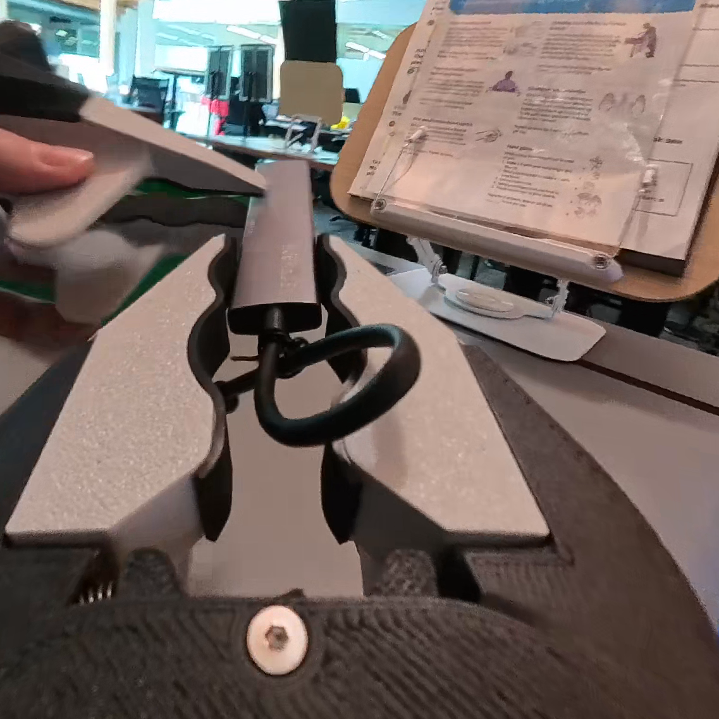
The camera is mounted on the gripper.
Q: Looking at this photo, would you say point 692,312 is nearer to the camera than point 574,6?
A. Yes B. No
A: B
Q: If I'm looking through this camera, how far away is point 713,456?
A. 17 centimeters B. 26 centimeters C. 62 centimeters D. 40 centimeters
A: D
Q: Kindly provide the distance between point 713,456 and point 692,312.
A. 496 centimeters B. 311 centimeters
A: B
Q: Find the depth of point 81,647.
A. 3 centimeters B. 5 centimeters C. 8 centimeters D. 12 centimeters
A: B
